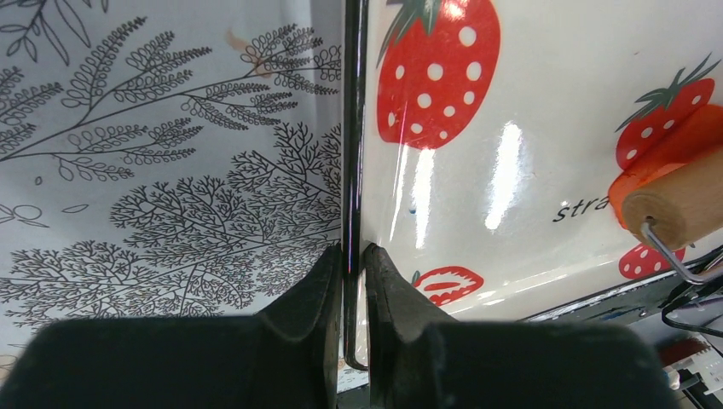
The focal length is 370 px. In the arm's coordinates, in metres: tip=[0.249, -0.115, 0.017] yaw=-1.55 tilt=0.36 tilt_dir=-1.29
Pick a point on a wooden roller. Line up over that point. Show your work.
Wooden roller: at (679, 200)
Going straight down, the gripper lands at: (351, 240)
Offset right in the image: about 0.130 m
Offset up in the image: about 0.014 m
Image right, in the arm's axes = (cos(yaw), sin(yaw)) = (cos(-1.55), sin(-1.55)) = (0.021, -1.000)
Image up, in the arm's axes = (-sin(yaw), cos(yaw)) = (1.000, 0.021)
Move = offset right * image right + offset up * image up = 0.130 * (0.021, -1.000) + 0.014 * (1.000, 0.021) = (0.017, -0.130) m
Goal = tip + move = (0.249, -0.115) + (0.017, -0.130) = (0.266, -0.245) m
Length of the move = sqrt(0.017^2 + (-0.130)^2) = 0.131 m
Lined up to begin with (within 0.02 m)? 0.131 >= 0.02, so no
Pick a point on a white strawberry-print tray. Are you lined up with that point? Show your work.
White strawberry-print tray: at (508, 81)
Going straight down, the gripper lands at: (351, 240)
Offset right in the image: about 0.056 m
Offset up in the image: about 0.062 m
Image right, in the arm's axes = (cos(yaw), sin(yaw)) = (cos(-1.55), sin(-1.55)) = (0.021, -1.000)
Image up, in the arm's axes = (-sin(yaw), cos(yaw)) = (1.000, 0.021)
Move = offset right * image right + offset up * image up = 0.056 * (0.021, -1.000) + 0.062 * (1.000, 0.021) = (0.063, -0.055) m
Goal = tip + move = (0.249, -0.115) + (0.063, -0.055) = (0.312, -0.170) m
Length of the move = sqrt(0.063^2 + (-0.055)^2) = 0.084 m
Lined up (within 0.02 m)? 0.084 >= 0.02, so no
